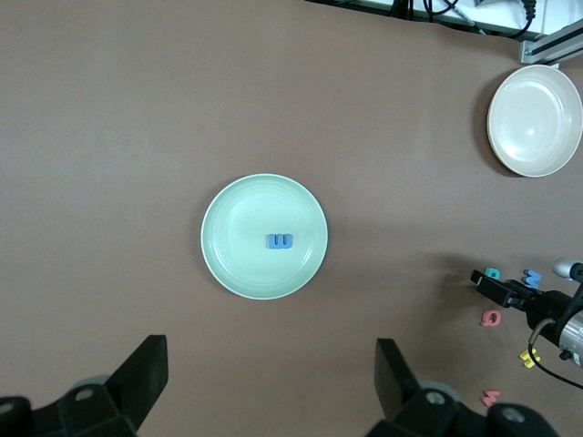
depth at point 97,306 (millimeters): 539
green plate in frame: Yes
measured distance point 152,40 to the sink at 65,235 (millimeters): Not in frame
